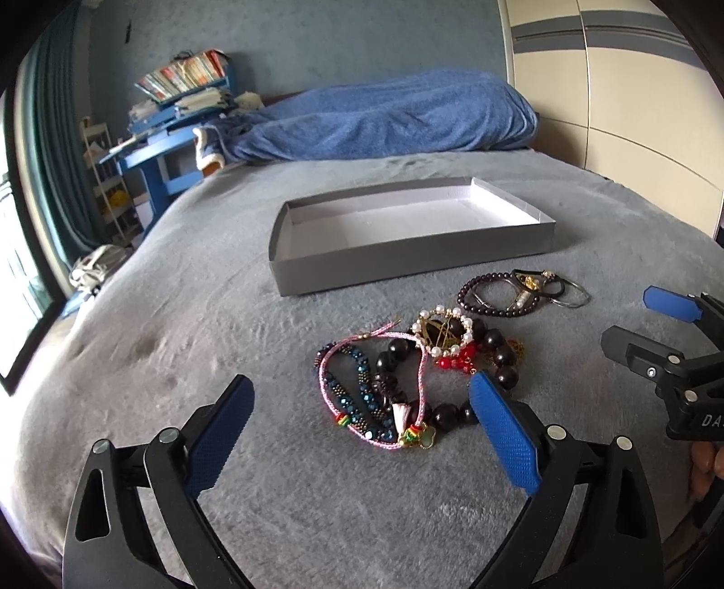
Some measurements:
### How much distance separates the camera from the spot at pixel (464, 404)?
In this image, the depth of the spot at pixel (464, 404) is roughly 5.2 in.

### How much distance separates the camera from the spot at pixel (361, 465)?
In this image, the depth of the spot at pixel (361, 465) is roughly 4.7 in.

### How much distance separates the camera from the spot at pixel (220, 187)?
In this image, the depth of the spot at pixel (220, 187) is roughly 25.7 in.

